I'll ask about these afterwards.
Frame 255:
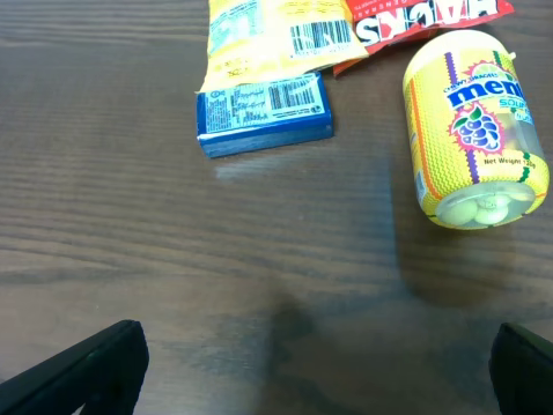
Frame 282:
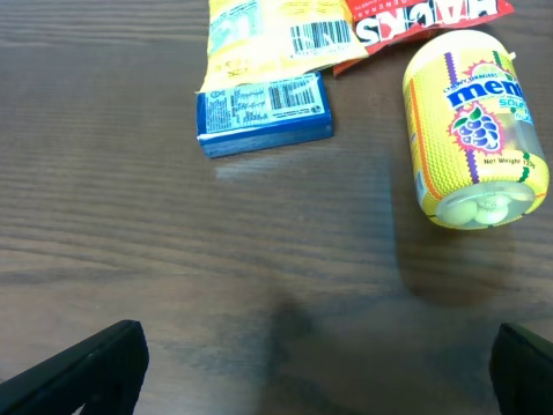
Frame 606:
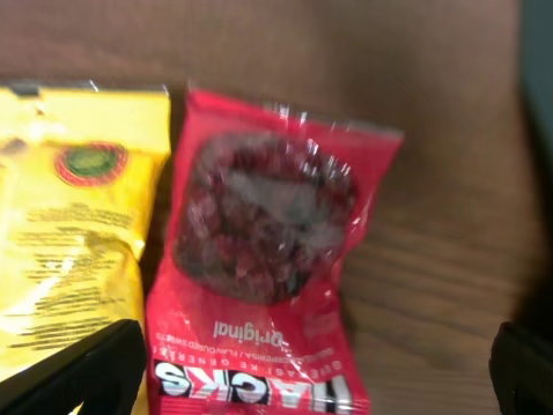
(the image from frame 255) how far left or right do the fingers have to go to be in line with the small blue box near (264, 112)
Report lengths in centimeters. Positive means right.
-2.9
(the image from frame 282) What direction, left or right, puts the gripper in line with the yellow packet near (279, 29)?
left
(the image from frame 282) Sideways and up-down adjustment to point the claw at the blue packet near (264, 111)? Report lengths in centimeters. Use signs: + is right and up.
-2.9, 2.7
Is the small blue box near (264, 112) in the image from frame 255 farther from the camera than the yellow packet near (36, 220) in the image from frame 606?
Yes.
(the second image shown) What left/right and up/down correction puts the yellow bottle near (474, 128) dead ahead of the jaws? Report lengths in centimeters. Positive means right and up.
6.7, 3.3
